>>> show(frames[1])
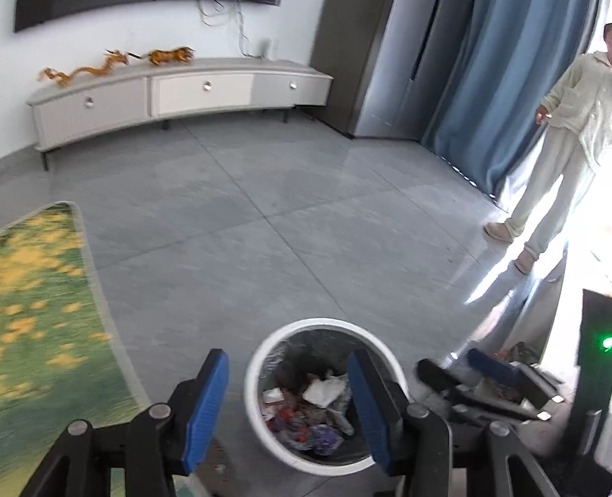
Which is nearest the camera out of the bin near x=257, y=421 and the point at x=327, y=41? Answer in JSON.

{"answer": "bin near x=257, y=421"}

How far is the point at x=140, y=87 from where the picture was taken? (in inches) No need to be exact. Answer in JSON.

{"answer_in": 44}

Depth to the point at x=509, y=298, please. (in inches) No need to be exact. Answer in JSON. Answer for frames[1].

{"answer_in": 43}

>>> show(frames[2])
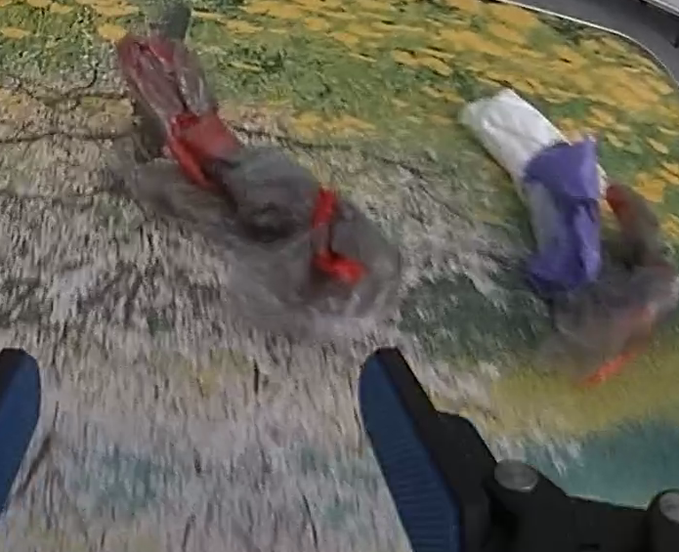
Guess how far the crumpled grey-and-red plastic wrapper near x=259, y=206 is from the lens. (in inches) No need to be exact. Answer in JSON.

{"answer_in": 8}

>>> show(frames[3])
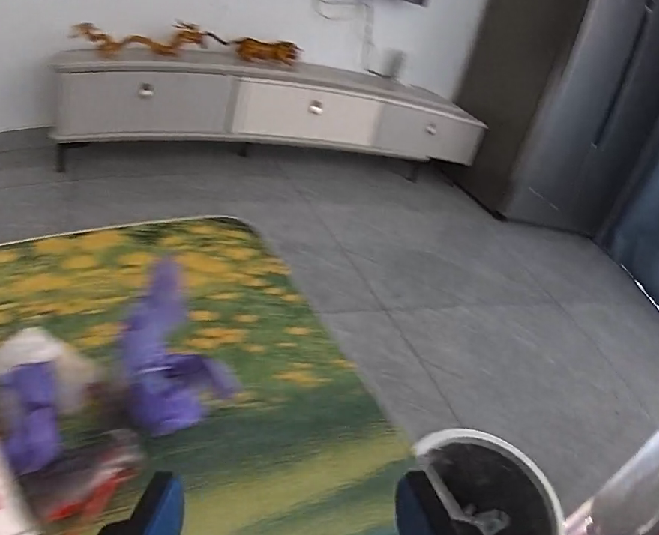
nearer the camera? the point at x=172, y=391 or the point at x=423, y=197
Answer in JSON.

{"answer": "point at x=172, y=391"}

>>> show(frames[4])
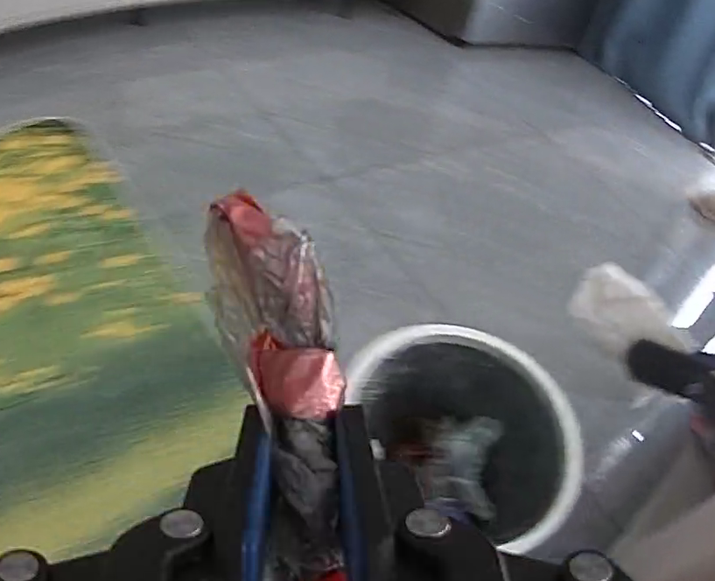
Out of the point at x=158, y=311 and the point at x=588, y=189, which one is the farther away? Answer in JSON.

{"answer": "point at x=588, y=189"}

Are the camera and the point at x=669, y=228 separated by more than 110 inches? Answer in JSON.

{"answer": false}

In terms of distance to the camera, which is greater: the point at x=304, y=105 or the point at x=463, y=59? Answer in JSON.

{"answer": "point at x=463, y=59"}

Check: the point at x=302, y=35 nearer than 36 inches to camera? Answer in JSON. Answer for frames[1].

{"answer": false}

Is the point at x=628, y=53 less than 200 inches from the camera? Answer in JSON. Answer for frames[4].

{"answer": true}

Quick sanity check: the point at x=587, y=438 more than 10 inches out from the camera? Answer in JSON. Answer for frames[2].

{"answer": false}

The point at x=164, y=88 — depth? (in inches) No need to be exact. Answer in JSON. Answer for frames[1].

{"answer_in": 47}

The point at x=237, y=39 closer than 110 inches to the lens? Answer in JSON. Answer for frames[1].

{"answer": true}

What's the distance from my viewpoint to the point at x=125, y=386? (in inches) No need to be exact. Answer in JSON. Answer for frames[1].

{"answer_in": 6}

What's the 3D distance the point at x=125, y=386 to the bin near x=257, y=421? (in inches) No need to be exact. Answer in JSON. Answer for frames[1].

{"answer_in": 9}

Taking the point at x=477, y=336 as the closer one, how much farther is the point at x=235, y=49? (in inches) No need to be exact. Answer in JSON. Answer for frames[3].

{"answer_in": 17}

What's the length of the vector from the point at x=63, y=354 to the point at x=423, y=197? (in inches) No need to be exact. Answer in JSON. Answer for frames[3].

{"answer_in": 75}

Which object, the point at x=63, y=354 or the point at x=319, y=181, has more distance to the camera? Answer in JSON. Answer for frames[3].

{"answer": "point at x=319, y=181"}

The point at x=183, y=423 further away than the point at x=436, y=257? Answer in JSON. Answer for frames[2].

{"answer": false}

